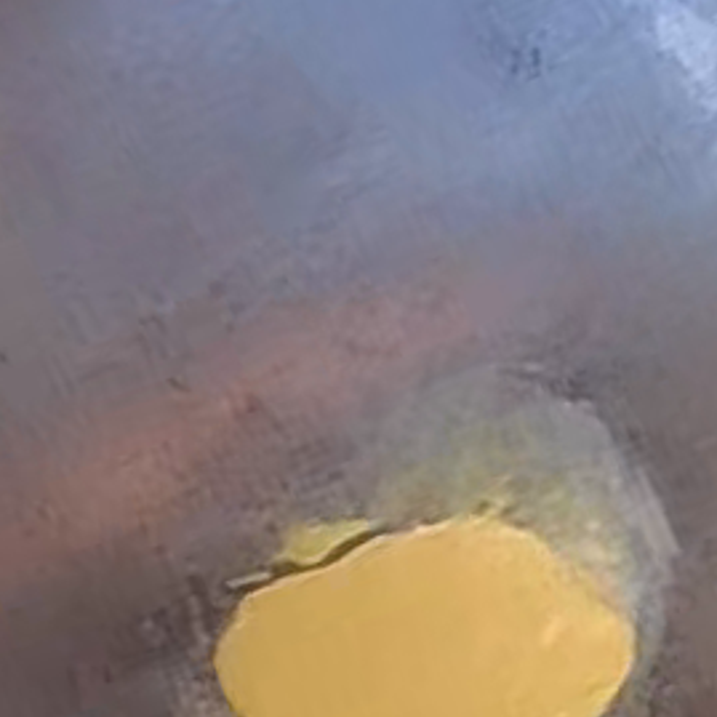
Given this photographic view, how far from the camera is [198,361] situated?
60.7 cm

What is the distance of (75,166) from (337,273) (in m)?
0.122

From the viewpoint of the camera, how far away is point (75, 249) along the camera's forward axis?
0.629 meters

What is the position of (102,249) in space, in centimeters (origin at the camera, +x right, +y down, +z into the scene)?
(-10.7, -4.5, 63.0)

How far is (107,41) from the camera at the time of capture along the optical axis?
2.249 feet

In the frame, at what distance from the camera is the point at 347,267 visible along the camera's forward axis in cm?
63.6

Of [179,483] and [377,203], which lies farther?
[377,203]

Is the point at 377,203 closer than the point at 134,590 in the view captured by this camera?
No

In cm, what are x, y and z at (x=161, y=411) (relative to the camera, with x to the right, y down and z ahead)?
(-7.8, 2.1, 59.6)

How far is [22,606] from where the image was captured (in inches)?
21.75

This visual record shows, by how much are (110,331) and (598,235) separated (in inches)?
8.26

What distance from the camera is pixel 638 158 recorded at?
0.673 meters

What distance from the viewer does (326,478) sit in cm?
59.0

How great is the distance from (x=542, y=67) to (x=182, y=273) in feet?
0.651

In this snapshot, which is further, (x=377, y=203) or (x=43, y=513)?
(x=377, y=203)

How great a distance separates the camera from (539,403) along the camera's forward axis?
613 mm

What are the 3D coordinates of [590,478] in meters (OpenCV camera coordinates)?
(0.092, 0.048, 0.600)

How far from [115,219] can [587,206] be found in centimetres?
20.1

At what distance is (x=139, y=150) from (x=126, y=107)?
0.081ft

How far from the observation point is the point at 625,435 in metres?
0.611
